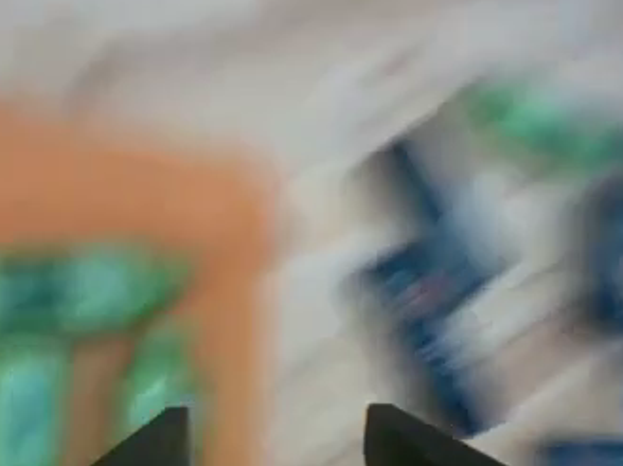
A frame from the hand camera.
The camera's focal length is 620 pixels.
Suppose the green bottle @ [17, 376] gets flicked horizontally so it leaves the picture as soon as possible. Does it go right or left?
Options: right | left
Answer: left
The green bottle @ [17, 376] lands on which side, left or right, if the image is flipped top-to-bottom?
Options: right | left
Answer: left
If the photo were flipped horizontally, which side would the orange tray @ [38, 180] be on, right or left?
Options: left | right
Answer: right
